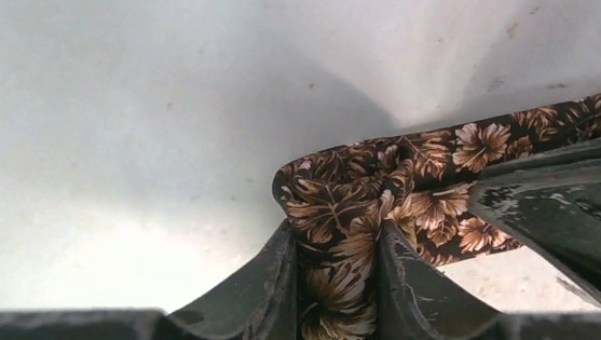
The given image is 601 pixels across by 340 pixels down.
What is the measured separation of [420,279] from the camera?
0.298ft

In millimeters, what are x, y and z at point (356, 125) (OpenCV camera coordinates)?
(20, -15, 161)

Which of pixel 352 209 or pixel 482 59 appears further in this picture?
pixel 482 59

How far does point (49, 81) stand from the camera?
0.436ft

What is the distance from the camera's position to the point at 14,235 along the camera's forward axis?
14.4cm

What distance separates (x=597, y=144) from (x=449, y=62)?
0.057m

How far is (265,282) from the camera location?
0.092 metres

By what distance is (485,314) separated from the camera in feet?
0.235

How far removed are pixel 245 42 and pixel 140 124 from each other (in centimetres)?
3.9

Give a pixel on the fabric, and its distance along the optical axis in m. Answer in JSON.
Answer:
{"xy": [429, 157], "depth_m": 0.163}

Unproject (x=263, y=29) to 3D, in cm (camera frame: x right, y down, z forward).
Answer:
(-1.1, -4.2, 14.3)

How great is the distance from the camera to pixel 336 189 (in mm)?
130

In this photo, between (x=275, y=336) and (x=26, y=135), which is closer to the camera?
(x=275, y=336)

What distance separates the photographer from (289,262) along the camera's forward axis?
0.107 meters

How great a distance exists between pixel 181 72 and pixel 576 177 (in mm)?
119

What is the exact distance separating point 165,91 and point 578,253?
0.439 feet

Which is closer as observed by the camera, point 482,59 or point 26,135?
point 26,135

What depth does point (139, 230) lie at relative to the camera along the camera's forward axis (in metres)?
0.153
